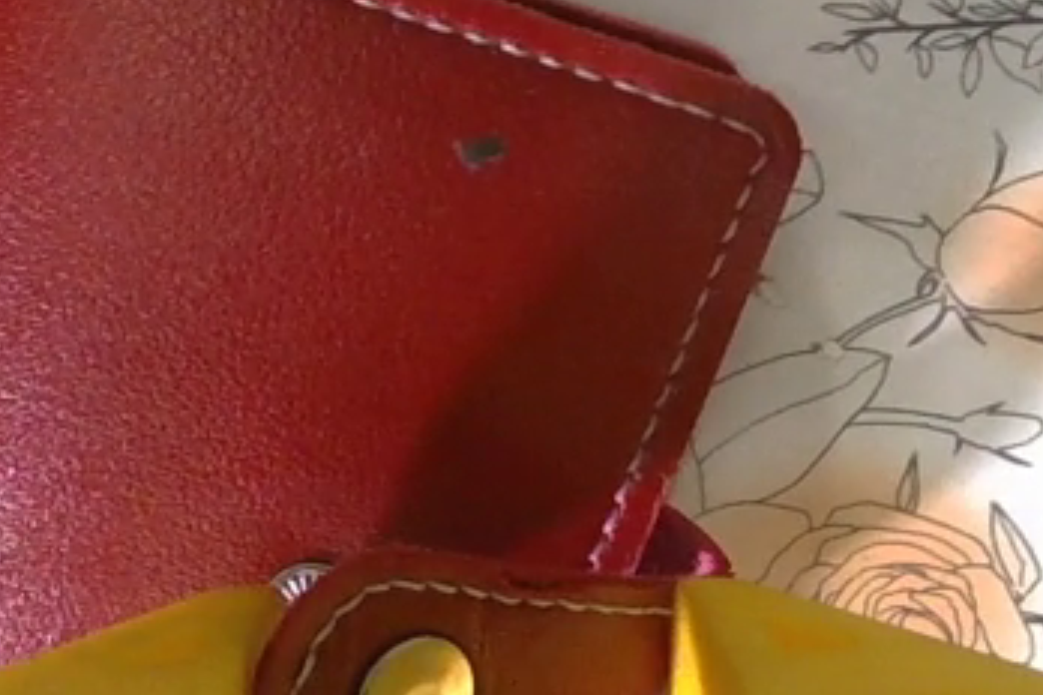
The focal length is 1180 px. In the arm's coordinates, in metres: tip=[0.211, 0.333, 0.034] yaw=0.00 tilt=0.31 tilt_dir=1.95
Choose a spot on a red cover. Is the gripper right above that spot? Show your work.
Red cover: at (265, 241)
Going straight down, the gripper lands at: (485, 642)
Error right in the image ≈ -0.016 m
Error up in the image ≈ 0.033 m
Image right, in the arm's axes = (cos(yaw), sin(yaw)) = (cos(0.00), sin(0.00)) = (1.000, 0.000)
Image up, in the arm's axes = (-sin(yaw), cos(yaw)) = (0.000, 1.000)
Move = error right × image right + error up × image up = -0.016 × (1.000, 0.000) + 0.033 × (0.000, 1.000) = (-0.016, 0.033) m
New position = tip + move = (0.211, 0.333) + (-0.016, 0.033) = (0.195, 0.366) m
Distance to move = √((-0.016)² + 0.033²) = 0.037 m
Lined up (within 0.02 m)? 0.037 ≥ 0.02, so no
